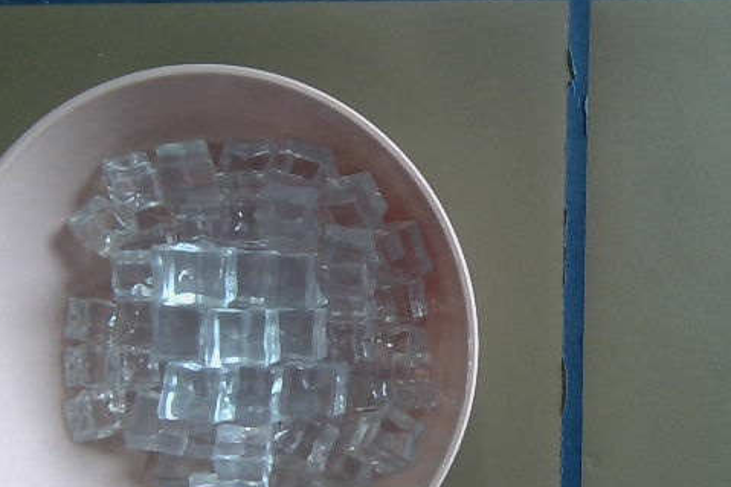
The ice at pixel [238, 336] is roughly 3.1 cm across.
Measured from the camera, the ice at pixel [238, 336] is 29.7 cm away.
